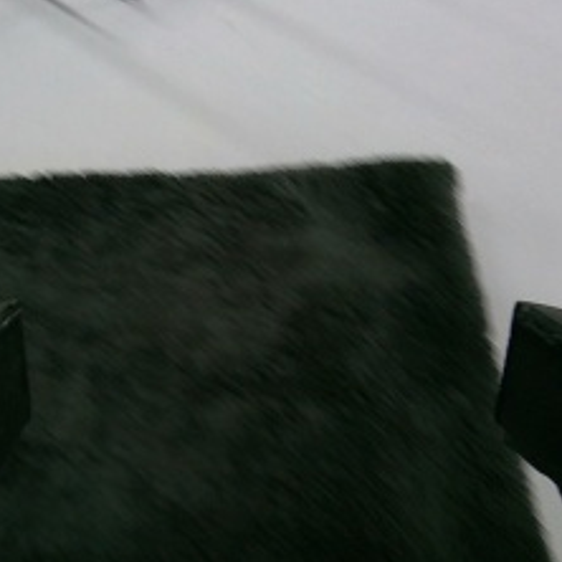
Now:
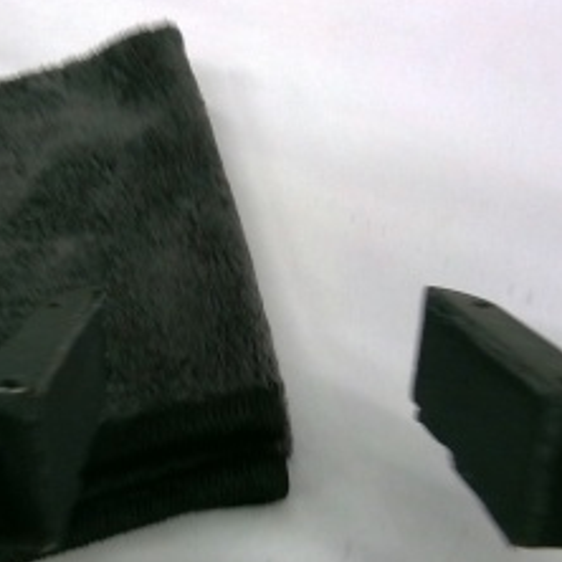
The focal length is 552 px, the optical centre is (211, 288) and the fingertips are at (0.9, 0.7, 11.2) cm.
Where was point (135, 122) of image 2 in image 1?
[394, 269]
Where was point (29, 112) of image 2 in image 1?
[272, 225]
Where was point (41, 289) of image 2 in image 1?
[297, 472]
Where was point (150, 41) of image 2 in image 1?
[421, 173]
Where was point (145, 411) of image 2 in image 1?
out of view
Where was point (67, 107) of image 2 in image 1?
[314, 227]
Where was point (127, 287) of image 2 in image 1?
[393, 491]
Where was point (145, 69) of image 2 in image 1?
[413, 208]
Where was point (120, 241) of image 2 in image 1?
[383, 428]
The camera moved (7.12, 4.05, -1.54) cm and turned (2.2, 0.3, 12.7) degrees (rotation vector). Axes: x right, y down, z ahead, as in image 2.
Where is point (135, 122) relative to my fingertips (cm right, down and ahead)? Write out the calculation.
In image 1: (394, 269)
Lens distortion: small
Without the rotation = (394, 269) rotated by (-2.2, -0.3, -12.7) degrees = (384, 251)
Disparity in x = 384 - 135 = 249 px
Pixels from centre = 384 - 211 = 173 px
Depth = (focal length * move right - pixels from centre * move ahead) / disparity = (552 * 7.12 - 173 * (-1.54)) / 249 = (3930.24 - (-266.42)) / 249 = 4196.66 / 249 = 16.9 cm
Right of the camera = (x - centre x) * depth / focal length = (135 - 211) * 16.9 / 552 = -2.3 cm
Down from the camera = (y - centre y) * depth / focal length = (122 - 288) * 16.9 / 552 = -5.1 cm
From the fingertips = (right, down, depth) - fingertips = (-2.3, -5.1, 16.9) - (0.9, 0.7, 11.2) = (-3.2, -5.8, 5.7) cm
Would closing now pinch that exact spot? no
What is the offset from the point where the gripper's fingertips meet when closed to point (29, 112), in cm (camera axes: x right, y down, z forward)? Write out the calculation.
In image 1: (272, 225)
Lens distortion: small
Without the rotation = (272, 225) rotated by (-2.2, -0.3, -12.7) degrees = (256, 235)
Disparity in x = 256 - 29 = 227 px
Pixels from centre = 256 - 211 = 45 px
Depth = (focal length * move right - pixels from centre * move ahead) / disparity = (552 * 7.12 - 45 * (-1.54)) / 227 = (3930.24 - (-69.3)) / 227 = 3999.54 / 227 = 17.6 cm
Right of the camera = (x - centre x) * depth / focal length = (29 - 211) * 17.6 / 552 = -5.8 cm
Down from the camera = (y - centre y) * depth / focal length = (112 - 288) * 17.6 / 552 = -5.6 cm
From the fingertips = (right, down, depth) - fingertips = (-5.8, -5.6, 17.6) - (0.9, 0.7, 11.2) = (-6.7, -6.3, 6.4) cm
Would closing now pinch that exact spot? no
